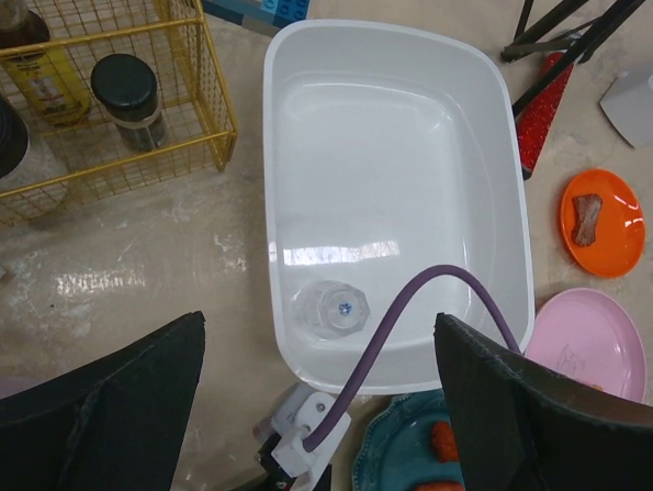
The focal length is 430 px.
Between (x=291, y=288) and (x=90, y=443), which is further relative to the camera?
(x=291, y=288)

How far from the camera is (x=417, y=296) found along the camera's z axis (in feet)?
1.593

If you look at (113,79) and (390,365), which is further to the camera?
(390,365)

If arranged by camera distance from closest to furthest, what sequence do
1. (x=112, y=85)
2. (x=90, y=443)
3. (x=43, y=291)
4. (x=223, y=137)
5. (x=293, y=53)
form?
(x=90, y=443), (x=112, y=85), (x=223, y=137), (x=43, y=291), (x=293, y=53)

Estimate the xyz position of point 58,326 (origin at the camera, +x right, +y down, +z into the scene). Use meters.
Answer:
(-0.238, 0.072, 0.385)

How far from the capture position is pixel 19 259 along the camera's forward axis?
0.383 meters

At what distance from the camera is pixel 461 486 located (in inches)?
17.53

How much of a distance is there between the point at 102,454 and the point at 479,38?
633mm

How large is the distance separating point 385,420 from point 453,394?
343mm

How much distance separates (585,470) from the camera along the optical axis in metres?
0.057

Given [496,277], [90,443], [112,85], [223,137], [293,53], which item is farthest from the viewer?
[496,277]

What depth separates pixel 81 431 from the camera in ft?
0.254

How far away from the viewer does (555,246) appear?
0.557m

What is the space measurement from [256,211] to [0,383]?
0.266 metres

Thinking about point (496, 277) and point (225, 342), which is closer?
point (225, 342)

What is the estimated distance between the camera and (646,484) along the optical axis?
0.050 meters

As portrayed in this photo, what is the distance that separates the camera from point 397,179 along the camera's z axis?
1.643 ft

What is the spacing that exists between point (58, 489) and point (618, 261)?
0.672m

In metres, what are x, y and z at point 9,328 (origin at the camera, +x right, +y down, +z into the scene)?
(-0.273, 0.072, 0.374)

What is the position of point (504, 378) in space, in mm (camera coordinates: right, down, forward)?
(36, 27, 86)

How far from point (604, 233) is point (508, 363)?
597 millimetres

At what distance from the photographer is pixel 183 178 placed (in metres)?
0.434

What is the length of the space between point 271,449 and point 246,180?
0.284m
